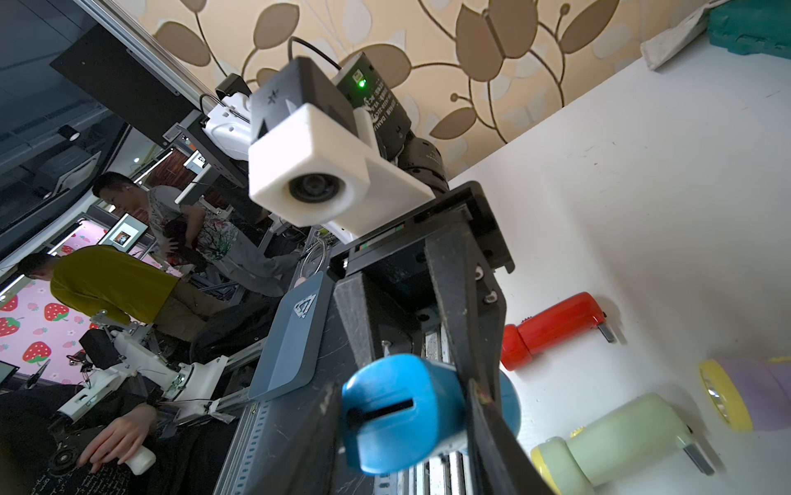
Prompt: Is the red flashlight at (x=575, y=315) leftward or rightward of the gripper?
Response: Right.

Prompt: Along the approach vector, what's the offset from the TCP to the red flashlight at (x=575, y=315)?
Response: 7.0 in.

